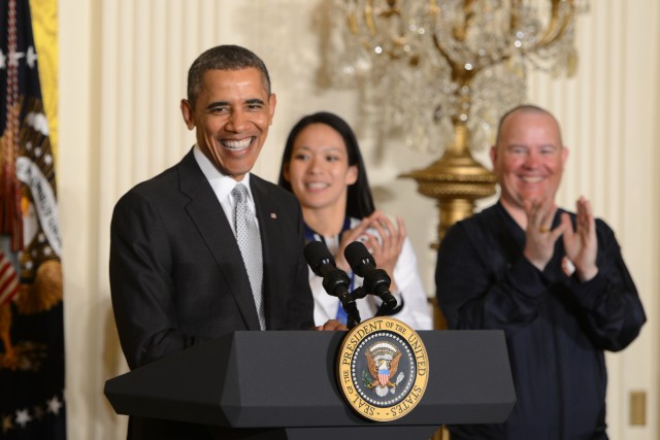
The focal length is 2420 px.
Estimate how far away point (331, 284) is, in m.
4.484
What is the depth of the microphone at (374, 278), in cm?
445.7
